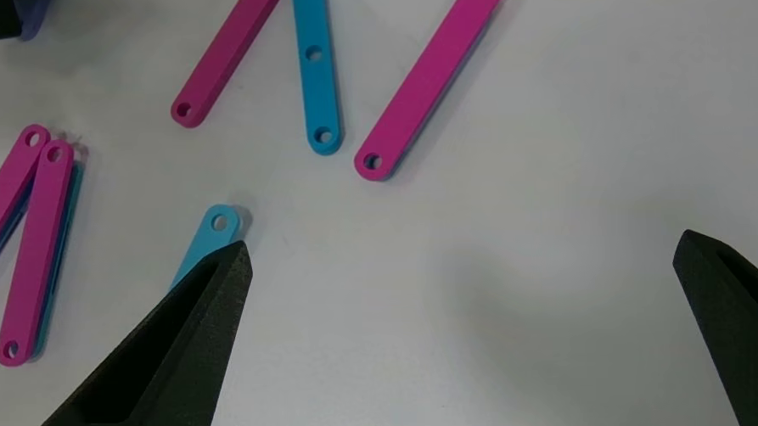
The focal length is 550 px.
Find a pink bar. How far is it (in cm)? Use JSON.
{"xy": [22, 316], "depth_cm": 29.7}
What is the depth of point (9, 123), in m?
0.34
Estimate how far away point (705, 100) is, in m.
0.27
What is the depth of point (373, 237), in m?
0.28
